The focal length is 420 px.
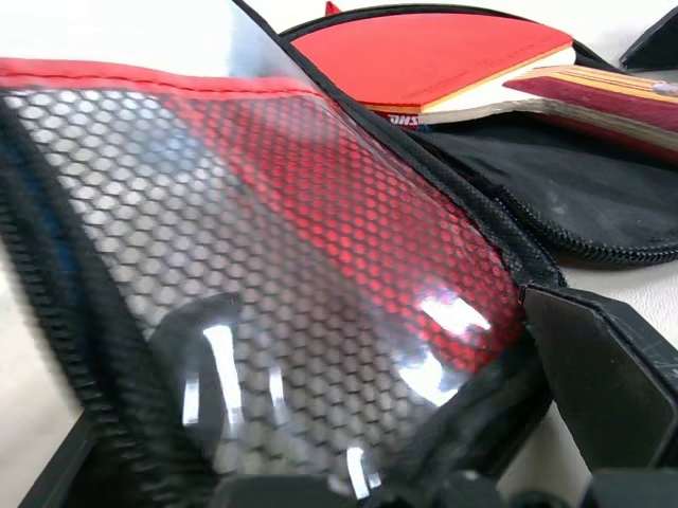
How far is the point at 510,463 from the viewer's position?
8.3 centimetres

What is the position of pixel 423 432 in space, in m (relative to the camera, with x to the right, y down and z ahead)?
(0.017, 0.035, 0.083)

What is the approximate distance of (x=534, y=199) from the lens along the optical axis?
0.422 ft

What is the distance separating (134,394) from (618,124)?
165 millimetres

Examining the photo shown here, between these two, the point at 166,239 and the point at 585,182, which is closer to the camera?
the point at 166,239

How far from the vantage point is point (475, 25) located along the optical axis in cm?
21.4

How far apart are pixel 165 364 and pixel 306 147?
0.07 metres

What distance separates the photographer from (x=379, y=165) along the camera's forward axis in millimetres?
123

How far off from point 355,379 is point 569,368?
0.141 feet

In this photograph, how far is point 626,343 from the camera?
6.8 centimetres

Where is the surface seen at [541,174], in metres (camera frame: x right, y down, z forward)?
(0.068, -0.028, 0.139)

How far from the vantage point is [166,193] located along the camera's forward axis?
92 millimetres

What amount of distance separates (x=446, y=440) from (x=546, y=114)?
0.441 ft

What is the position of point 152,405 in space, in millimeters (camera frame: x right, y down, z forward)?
(-31, 25, 68)

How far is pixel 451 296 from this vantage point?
0.10 m

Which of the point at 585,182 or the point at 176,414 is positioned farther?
the point at 585,182

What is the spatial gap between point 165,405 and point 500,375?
0.07 m

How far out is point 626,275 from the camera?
0.420 feet

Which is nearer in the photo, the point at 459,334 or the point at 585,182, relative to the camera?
the point at 459,334

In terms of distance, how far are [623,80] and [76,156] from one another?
0.17 meters

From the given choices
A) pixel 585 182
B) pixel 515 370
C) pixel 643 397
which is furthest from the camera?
pixel 585 182

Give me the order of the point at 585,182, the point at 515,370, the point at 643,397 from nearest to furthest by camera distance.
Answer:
1. the point at 643,397
2. the point at 515,370
3. the point at 585,182

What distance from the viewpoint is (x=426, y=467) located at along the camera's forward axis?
0.256ft
